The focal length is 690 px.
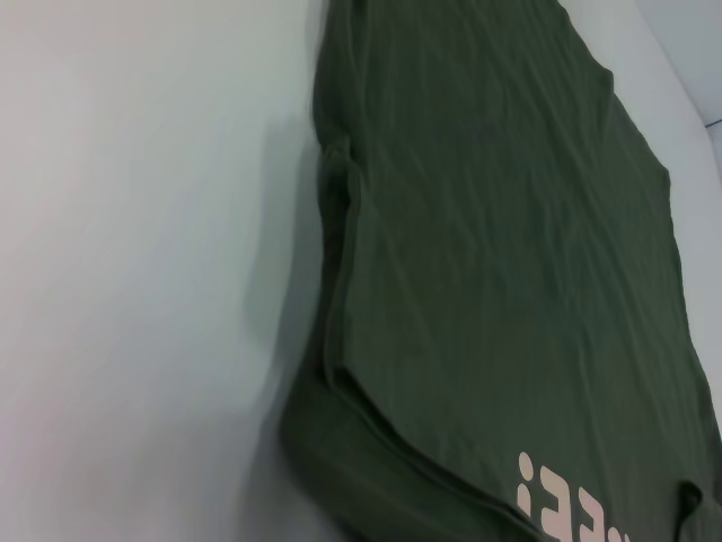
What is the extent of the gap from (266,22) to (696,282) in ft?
2.110

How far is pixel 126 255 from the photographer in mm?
194

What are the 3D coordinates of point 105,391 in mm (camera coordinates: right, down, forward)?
(-63, 29, 176)

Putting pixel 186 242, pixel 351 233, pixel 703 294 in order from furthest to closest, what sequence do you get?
1. pixel 703 294
2. pixel 351 233
3. pixel 186 242

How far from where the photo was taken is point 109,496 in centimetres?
16.9

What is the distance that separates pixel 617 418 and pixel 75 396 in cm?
37.1

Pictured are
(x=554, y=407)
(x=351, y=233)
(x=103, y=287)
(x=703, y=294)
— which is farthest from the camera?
(x=703, y=294)

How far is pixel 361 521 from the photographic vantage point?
227 millimetres

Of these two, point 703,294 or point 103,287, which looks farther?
point 703,294

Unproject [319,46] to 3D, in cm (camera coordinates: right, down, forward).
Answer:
(-1.5, -10.2, 30.8)

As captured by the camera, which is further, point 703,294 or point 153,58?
point 703,294

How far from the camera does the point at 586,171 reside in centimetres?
55.7

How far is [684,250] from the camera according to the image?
2.511 ft

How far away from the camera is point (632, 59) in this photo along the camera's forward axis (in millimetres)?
854

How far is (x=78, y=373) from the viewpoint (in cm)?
17.2

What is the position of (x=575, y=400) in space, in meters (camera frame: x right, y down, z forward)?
(0.130, 0.073, 0.404)

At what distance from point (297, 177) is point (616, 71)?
0.617m

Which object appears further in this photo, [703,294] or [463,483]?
[703,294]

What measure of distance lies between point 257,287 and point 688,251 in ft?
2.248

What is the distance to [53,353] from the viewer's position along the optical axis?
6.65 inches

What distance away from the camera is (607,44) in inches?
30.26

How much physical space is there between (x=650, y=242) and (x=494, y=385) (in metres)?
0.392

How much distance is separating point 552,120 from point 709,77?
73.1 cm
